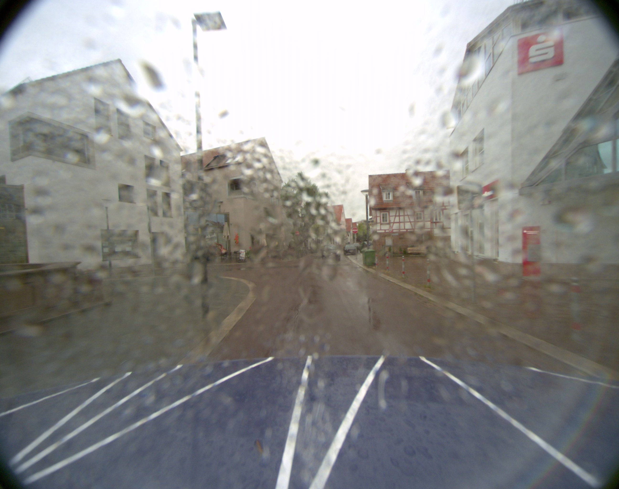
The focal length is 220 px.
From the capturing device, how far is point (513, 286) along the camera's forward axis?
26.1ft

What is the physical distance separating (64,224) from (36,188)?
92.1 inches

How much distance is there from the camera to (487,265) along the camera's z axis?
33.4 feet

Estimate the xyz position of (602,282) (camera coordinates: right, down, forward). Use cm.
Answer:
(967, 119, 720)

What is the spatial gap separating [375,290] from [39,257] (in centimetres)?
1930

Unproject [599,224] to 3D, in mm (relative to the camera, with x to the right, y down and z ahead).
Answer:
(9526, -736, 7182)

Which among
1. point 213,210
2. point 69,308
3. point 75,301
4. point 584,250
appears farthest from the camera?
point 213,210

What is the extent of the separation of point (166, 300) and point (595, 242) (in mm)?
13982

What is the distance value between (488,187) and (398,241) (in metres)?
16.4

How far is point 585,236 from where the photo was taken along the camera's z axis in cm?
731

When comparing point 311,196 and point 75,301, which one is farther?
point 311,196

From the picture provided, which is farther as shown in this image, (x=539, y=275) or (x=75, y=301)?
(x=539, y=275)

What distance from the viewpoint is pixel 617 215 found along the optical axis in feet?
23.0

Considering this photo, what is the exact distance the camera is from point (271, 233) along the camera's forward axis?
30511 millimetres

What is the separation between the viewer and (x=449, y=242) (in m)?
23.8

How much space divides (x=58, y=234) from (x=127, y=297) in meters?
12.3

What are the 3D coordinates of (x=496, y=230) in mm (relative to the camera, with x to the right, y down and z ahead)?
(8117, -730, 9512)

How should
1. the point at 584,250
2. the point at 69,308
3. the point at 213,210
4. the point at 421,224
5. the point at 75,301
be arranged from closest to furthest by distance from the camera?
the point at 69,308 < the point at 75,301 < the point at 584,250 < the point at 421,224 < the point at 213,210

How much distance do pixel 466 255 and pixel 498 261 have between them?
4.38 metres

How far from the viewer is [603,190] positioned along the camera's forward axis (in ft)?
23.3

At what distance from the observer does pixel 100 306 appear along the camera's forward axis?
5598 millimetres

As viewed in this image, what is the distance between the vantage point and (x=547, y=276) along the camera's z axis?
7.67m

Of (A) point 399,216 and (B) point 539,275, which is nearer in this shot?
(B) point 539,275
